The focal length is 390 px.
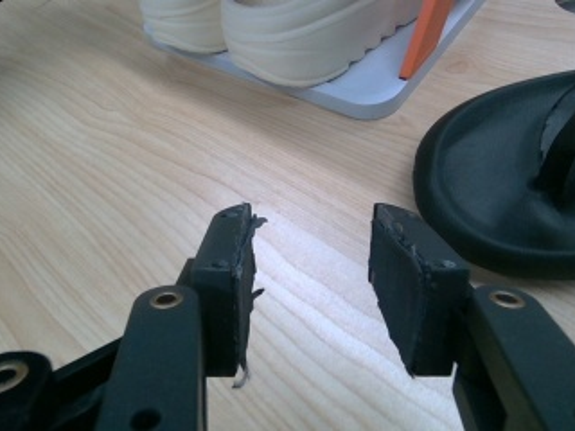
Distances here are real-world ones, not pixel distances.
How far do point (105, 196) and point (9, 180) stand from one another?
8.7 cm

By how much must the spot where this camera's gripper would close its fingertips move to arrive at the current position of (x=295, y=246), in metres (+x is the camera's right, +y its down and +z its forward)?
(-0.003, 0.010, 0.090)

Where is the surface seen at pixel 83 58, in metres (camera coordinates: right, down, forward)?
(-0.184, -0.142, 0.348)

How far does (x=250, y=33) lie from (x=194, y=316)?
0.663 ft

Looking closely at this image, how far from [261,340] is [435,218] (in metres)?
0.097

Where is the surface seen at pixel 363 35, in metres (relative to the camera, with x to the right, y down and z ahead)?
(0.047, -0.113, 0.243)

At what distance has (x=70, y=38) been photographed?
373 millimetres

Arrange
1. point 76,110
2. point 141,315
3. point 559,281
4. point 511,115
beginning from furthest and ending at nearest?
1. point 76,110
2. point 511,115
3. point 559,281
4. point 141,315

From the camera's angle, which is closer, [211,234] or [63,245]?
[211,234]

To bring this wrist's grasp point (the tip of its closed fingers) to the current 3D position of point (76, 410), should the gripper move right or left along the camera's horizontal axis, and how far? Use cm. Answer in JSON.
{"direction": "left", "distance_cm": 3.9}

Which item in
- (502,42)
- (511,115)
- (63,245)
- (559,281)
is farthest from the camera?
(502,42)

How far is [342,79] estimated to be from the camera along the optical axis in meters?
0.250

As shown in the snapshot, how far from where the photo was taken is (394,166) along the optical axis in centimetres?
22.0

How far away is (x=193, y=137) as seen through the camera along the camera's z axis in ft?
0.863

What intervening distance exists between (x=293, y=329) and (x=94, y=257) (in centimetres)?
12.6

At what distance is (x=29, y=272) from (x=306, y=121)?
0.191 m

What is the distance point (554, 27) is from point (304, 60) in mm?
170

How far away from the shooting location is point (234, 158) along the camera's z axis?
0.245 meters

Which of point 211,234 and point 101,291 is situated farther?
point 101,291

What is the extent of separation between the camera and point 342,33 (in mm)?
231

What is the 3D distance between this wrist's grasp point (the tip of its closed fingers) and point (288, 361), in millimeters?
84

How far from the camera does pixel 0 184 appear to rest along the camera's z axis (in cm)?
27.4

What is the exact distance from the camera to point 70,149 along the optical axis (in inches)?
11.03

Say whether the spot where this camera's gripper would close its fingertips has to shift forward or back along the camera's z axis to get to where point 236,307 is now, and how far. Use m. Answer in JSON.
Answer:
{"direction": "back", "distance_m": 0.038}

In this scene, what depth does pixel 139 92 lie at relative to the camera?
0.997ft

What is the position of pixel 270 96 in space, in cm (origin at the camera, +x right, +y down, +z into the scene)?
(-1.2, -8.3, 27.2)
